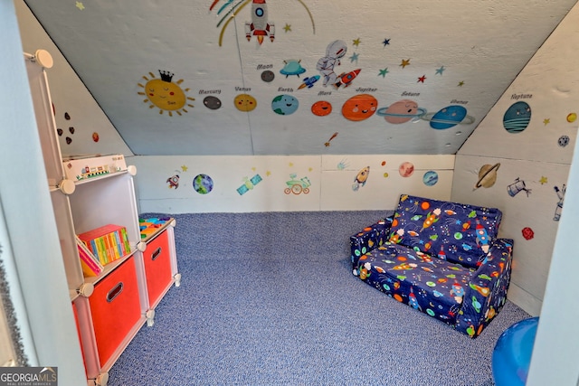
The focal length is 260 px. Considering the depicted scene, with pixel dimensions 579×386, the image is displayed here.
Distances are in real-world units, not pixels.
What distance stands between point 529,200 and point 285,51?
197 centimetres

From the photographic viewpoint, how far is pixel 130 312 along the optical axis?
1584mm

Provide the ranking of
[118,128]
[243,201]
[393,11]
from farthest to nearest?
[243,201], [118,128], [393,11]

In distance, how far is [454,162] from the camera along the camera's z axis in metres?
2.61

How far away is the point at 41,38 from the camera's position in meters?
1.43

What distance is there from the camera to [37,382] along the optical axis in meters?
0.48

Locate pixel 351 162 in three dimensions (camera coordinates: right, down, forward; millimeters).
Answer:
(620, -308, 2615)

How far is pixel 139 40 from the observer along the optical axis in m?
1.52

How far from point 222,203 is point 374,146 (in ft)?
5.25

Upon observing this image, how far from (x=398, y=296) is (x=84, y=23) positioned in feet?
8.61

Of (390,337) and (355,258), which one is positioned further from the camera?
(355,258)

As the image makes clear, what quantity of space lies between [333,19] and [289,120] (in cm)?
85

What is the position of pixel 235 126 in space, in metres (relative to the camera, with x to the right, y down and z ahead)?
(-0.45, -0.57, 2.21)

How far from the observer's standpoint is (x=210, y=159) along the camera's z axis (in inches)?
100

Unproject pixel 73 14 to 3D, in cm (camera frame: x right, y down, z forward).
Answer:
(-114, -94, 138)

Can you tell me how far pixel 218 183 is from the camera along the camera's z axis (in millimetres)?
2602

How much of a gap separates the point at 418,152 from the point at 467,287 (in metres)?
1.40

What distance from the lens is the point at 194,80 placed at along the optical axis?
5.90 ft

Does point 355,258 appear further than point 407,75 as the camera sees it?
Yes

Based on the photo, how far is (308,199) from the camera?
269 cm

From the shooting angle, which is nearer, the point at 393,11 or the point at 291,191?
the point at 393,11

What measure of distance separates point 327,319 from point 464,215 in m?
1.43

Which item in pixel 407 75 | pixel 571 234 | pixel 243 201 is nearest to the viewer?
pixel 571 234
